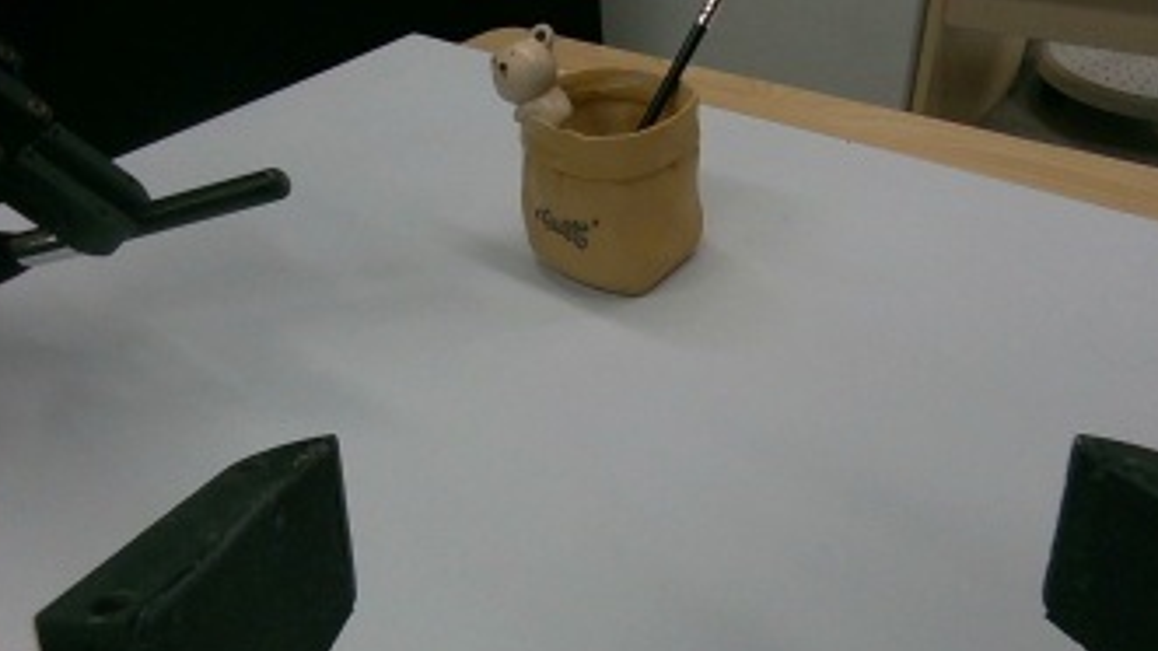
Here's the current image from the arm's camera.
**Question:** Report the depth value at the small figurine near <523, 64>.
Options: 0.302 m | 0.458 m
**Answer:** 0.302 m

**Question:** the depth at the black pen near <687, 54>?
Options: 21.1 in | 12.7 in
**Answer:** 12.7 in

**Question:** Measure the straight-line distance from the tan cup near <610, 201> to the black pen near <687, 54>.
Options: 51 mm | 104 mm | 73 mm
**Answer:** 73 mm

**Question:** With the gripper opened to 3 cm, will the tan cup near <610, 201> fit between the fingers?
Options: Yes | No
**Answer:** No

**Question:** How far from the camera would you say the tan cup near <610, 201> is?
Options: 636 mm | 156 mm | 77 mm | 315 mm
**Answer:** 315 mm

